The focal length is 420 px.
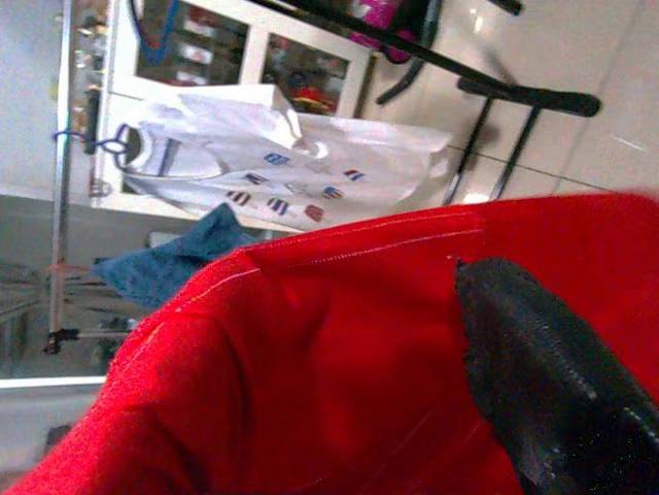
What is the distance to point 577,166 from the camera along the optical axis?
784 millimetres

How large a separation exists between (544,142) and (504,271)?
35.22 inches

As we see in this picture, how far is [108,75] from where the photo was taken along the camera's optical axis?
1.164m

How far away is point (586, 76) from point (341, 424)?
0.918m

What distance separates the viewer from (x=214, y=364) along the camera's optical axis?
2.86 inches

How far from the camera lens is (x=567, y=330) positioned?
6.6cm

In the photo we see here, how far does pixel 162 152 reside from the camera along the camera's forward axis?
28.13 inches

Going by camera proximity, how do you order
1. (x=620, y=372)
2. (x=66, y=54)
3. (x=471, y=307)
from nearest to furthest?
(x=620, y=372)
(x=471, y=307)
(x=66, y=54)

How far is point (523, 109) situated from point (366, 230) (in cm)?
93.0

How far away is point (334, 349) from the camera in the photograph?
0.349ft

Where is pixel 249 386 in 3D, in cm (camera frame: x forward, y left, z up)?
(8.2, 1.5, -2.8)

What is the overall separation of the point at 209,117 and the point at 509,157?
646 mm

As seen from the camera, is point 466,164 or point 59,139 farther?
point 466,164

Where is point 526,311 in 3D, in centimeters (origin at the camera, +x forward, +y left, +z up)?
(7.0, -3.4, -1.2)

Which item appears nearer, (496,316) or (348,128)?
(496,316)

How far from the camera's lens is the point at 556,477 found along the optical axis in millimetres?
63

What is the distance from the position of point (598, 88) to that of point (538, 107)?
11.0 centimetres

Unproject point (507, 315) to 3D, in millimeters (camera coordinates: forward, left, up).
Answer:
(74, -32, -13)

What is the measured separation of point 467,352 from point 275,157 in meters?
0.681

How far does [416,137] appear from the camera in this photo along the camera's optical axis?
2.584 ft

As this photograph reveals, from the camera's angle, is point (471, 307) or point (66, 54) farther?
point (66, 54)

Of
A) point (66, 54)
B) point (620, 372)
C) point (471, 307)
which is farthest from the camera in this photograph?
point (66, 54)

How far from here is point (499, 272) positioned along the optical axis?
8.1 centimetres
